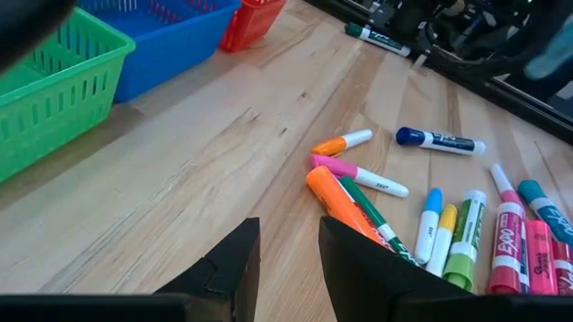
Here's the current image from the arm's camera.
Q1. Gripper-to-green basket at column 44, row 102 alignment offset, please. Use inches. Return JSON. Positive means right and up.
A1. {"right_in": -4.3, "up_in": 1.5}

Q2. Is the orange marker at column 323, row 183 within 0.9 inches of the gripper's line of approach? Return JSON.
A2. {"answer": false}

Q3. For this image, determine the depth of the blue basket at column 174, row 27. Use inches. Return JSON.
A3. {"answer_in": 8.3}

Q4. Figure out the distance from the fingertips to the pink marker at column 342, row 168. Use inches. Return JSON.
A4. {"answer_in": 5.8}

